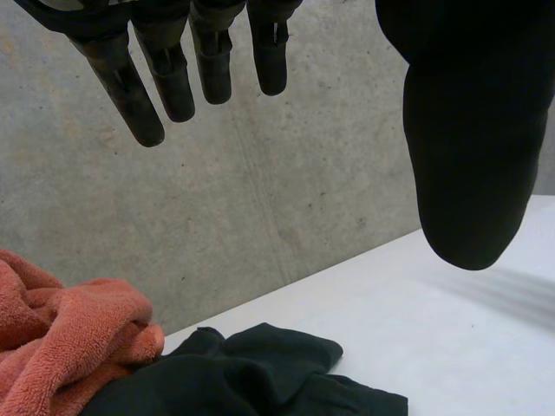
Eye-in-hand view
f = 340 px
Q1. Is it the case that the surface at (242, 269) is closer to the camera than the surface at (415, 295)?
A1. no

Q2. How far is the surface at (415, 295) to the surface at (242, 269)? In inches, please.
A2. 13.8

Q3. What depth would a depth sensor at the camera report for the surface at (227, 305)? In inches, please.
A3. 28.6

Q4. Of the surface at (375, 238) and the surface at (537, 344), is the latter farther from the camera?
A4. no

Q5. For this image, is the surface at (402, 65) less than 71 inches away from the camera?
A5. yes

Q6. For this image, determine the depth of the surface at (306, 210). In inches, please.
A6. 30.2

